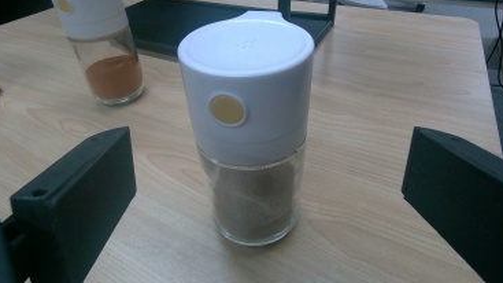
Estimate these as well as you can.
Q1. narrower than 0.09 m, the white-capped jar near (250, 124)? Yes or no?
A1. yes

